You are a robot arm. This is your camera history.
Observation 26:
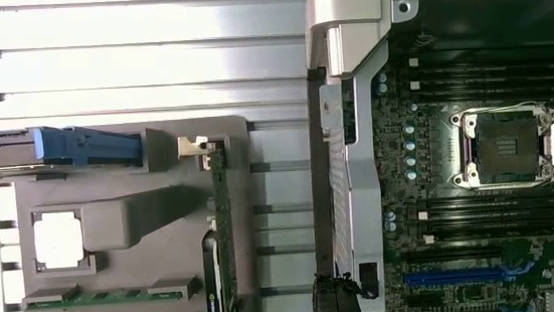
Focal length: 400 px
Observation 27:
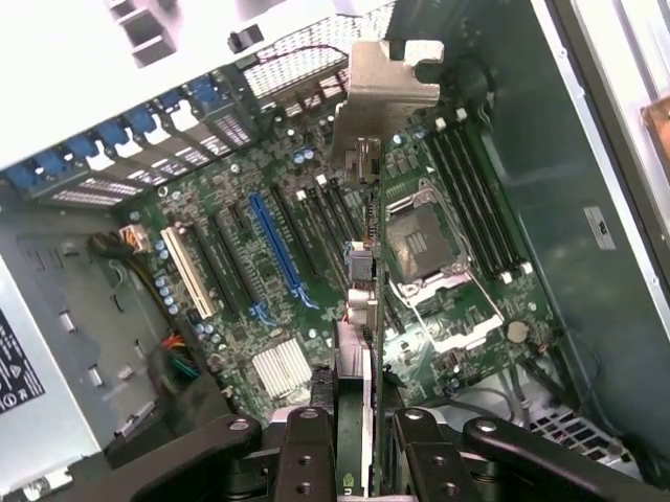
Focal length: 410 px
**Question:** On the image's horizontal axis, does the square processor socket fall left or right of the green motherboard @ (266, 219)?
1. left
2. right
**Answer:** 2

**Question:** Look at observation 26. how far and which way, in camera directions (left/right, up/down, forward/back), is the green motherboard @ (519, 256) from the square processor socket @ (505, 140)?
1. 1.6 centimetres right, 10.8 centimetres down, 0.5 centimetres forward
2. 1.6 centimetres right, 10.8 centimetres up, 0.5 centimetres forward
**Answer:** 1

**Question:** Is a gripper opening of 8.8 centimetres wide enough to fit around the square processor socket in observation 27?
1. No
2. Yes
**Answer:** 2

